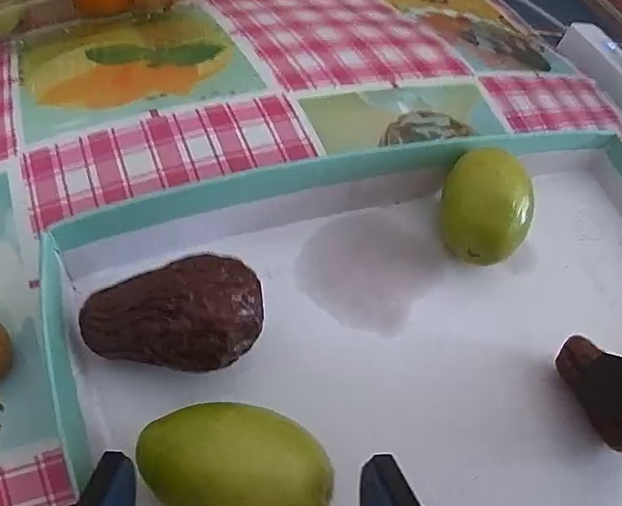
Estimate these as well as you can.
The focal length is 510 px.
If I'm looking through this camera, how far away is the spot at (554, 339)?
It's 19.7 centimeters away.
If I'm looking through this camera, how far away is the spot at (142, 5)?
It's 26.1 centimeters away.
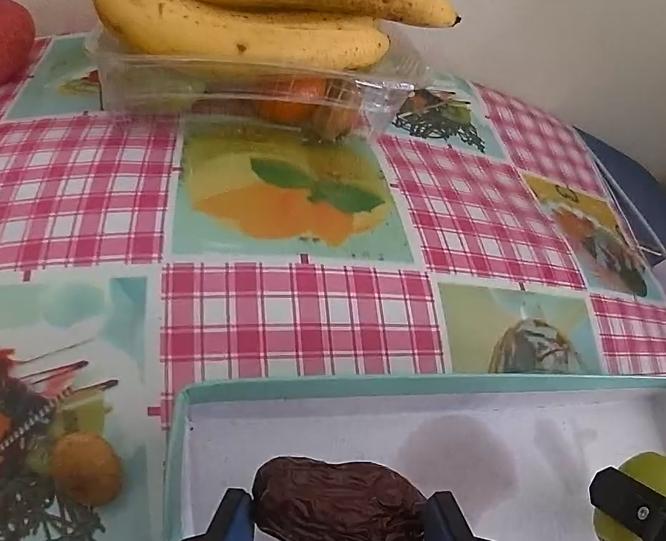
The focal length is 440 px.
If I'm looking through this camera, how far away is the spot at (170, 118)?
It's 23.9 centimeters away.
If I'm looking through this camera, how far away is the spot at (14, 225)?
It's 17.1 centimeters away.
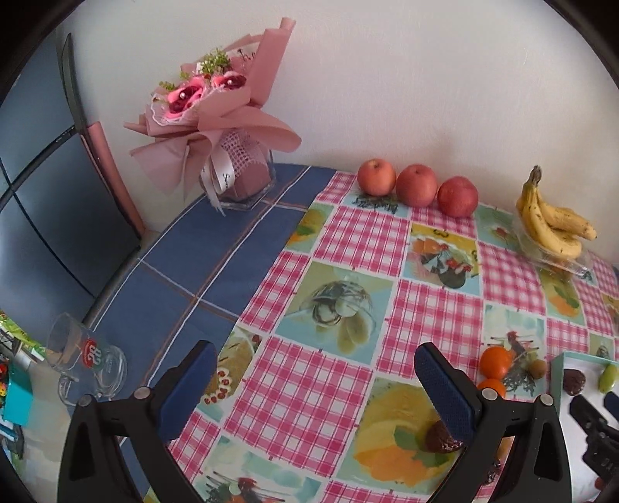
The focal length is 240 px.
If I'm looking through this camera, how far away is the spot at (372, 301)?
It's 28.2 centimeters away.
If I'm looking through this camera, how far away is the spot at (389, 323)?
It's 26.2 centimeters away.
